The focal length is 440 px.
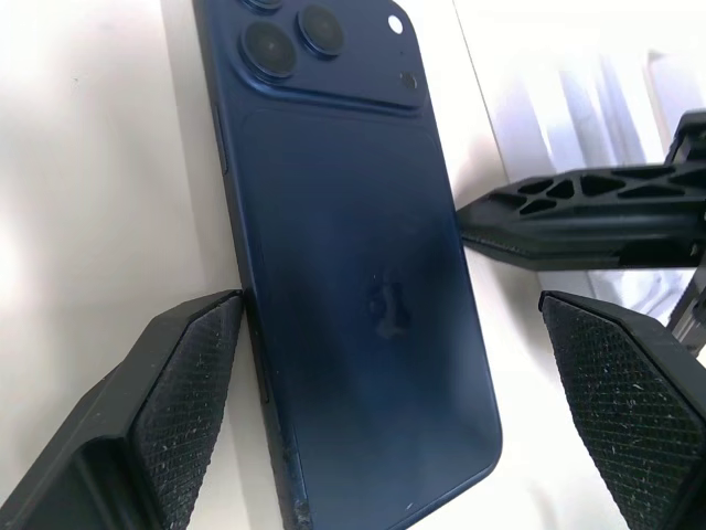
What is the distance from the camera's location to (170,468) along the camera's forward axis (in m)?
0.064

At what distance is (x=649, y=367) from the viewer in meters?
0.065

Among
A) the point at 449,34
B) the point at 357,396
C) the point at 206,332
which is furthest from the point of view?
the point at 449,34

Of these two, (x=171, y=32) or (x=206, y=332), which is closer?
(x=206, y=332)

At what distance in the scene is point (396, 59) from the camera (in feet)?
0.432

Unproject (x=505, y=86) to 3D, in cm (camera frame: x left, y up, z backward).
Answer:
(-6.7, 7.9, -18.8)

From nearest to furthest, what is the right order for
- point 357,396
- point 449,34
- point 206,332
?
point 206,332
point 357,396
point 449,34

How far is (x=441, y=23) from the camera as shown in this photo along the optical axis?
173 millimetres

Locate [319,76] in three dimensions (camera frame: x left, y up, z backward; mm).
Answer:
(9, 49, -112)

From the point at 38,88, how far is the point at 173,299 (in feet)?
0.171

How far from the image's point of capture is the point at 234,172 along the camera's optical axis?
0.313ft

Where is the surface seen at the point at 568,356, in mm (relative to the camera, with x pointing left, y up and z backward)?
(-45, -19, -91)

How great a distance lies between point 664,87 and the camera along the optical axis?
31.1cm

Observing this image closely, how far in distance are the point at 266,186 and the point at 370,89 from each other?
0.047 metres

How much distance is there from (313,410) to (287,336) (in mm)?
17

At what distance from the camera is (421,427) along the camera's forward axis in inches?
4.53

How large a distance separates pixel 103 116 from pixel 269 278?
51 millimetres

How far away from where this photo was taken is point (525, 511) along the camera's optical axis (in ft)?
0.494

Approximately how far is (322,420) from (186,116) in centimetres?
7.8

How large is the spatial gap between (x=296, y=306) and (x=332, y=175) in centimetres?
3.4

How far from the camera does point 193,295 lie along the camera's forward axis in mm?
97

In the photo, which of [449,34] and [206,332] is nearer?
[206,332]
